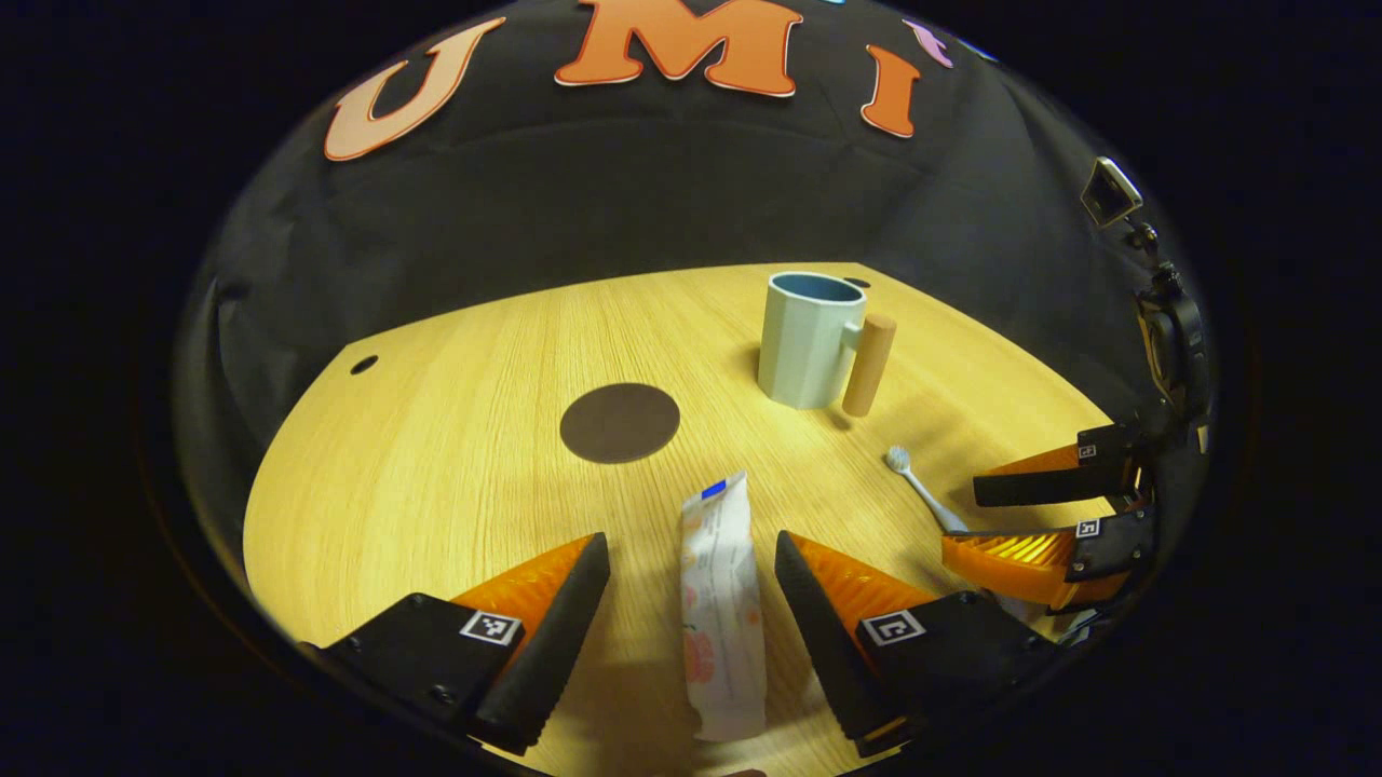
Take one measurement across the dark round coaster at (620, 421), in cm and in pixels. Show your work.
Actual size: about 9.5 cm
Opposite edges: (560, 423), (679, 423)
Apparent size = 679 - 560 = 119 px
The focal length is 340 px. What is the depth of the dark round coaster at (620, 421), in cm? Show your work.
Distance = focal length * actual size / apparent size = 340 * 9.5 / 119 = 27.1 cm
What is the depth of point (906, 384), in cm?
29.5
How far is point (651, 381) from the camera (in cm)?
30.5
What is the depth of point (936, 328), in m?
0.398
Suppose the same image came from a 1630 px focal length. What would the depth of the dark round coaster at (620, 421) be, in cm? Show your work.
Distance = focal length * actual size / apparent size = 1630 * 9.5 / 119 = 130.1 cm
